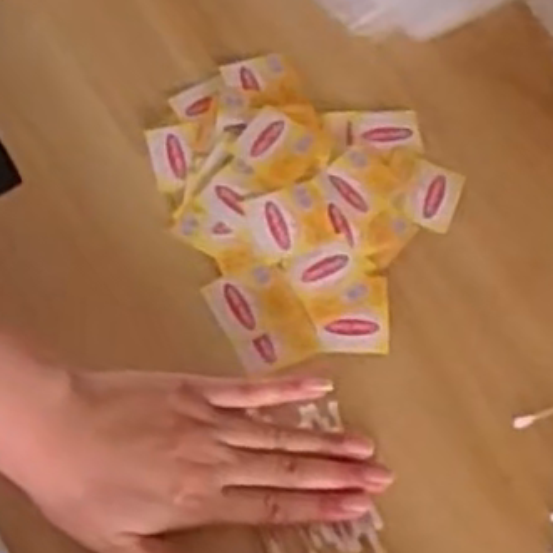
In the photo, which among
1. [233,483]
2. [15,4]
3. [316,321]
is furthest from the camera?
[15,4]

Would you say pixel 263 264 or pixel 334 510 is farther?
pixel 263 264

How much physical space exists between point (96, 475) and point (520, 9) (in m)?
0.373

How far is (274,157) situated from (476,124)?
0.125 m

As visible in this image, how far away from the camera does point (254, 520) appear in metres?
0.527

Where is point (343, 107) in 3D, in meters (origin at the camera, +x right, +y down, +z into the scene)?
(0.039, -0.099, 0.640)

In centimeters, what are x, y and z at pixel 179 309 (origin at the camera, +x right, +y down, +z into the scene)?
(-5.2, 1.8, 58.5)

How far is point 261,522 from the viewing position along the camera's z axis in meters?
0.528

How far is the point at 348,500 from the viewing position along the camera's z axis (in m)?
0.540

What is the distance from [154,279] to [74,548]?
5.85 inches

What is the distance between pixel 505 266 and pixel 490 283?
0.52 inches

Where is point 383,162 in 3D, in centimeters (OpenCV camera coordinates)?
(6.1, -6.5, 62.0)

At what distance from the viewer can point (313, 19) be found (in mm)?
654

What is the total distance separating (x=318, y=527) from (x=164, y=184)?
0.207 m

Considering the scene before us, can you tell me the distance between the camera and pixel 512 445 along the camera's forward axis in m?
0.568

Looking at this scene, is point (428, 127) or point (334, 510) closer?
point (334, 510)

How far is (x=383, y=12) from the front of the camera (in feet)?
2.136

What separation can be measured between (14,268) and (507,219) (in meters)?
0.278

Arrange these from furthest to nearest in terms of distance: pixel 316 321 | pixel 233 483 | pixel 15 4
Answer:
pixel 15 4, pixel 316 321, pixel 233 483

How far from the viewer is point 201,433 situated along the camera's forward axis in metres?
0.531

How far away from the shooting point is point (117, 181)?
2.008 feet

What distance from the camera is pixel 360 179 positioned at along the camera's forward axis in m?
0.613
